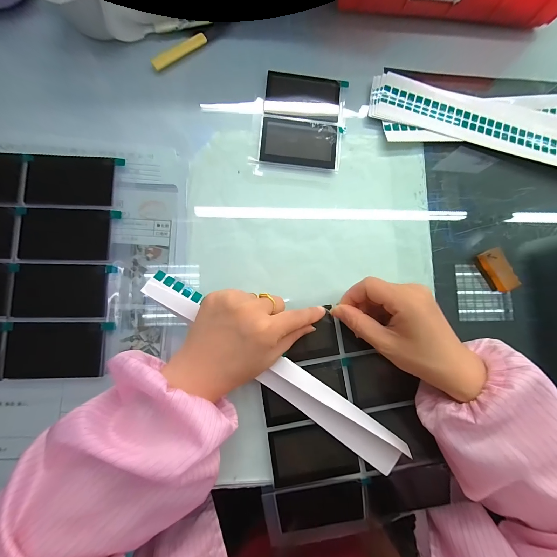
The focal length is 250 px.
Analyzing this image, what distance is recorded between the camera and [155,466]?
0.546 ft

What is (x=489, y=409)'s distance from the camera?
183mm

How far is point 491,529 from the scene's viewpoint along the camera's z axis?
0.229 metres

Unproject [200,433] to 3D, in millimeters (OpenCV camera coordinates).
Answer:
(-54, 107, 173)

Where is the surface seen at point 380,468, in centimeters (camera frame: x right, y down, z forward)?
(10.0, 18.8, 24.7)

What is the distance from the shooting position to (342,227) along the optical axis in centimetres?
27.7

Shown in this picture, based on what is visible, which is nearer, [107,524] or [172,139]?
[107,524]

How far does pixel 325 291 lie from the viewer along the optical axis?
0.267m

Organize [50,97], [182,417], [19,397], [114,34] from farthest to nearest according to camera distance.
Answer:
1. [50,97]
2. [114,34]
3. [19,397]
4. [182,417]

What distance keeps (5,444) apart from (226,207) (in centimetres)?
31.3

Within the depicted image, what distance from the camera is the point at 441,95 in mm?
301

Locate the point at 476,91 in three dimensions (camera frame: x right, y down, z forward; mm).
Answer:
(241, -228, 304)

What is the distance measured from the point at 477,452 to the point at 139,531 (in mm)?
273

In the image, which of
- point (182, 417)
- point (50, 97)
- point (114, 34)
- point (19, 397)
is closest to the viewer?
point (182, 417)

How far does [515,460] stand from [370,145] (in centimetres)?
31.9

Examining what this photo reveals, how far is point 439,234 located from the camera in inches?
11.30

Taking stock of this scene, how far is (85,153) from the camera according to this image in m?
0.271

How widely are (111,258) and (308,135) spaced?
0.826 feet

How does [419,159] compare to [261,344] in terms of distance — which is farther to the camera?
[419,159]

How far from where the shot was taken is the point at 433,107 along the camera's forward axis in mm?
299

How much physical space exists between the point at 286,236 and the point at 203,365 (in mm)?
153

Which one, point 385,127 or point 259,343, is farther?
point 385,127

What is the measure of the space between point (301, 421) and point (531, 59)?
1.048 m
